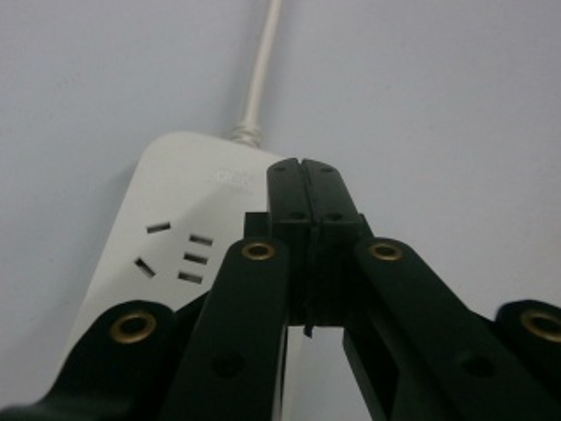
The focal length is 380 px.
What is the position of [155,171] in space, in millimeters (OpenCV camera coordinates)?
(-44, -14, 133)

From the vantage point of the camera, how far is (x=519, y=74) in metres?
0.241

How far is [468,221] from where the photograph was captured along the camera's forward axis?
19.0 cm

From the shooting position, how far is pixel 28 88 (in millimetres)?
169

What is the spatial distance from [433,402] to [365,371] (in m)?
0.026

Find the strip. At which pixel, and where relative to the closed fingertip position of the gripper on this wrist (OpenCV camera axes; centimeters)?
[163, 237], offset (-4.6, 0.7, 1.3)

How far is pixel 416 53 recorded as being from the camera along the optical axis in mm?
229

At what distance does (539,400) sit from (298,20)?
22.0cm

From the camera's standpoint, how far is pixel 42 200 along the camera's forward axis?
15.1 cm

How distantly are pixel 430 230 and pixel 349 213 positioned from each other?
0.116 metres

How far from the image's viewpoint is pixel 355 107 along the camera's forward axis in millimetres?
204

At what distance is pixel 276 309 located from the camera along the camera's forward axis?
61 mm

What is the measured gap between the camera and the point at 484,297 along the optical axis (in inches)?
6.93

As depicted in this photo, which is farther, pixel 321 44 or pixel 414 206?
pixel 321 44

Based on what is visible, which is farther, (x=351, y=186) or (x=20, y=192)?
(x=351, y=186)

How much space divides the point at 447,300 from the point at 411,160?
0.478 ft

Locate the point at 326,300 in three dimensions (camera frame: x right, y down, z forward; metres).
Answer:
(0.010, 0.020, 0.083)

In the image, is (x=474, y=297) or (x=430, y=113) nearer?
(x=474, y=297)
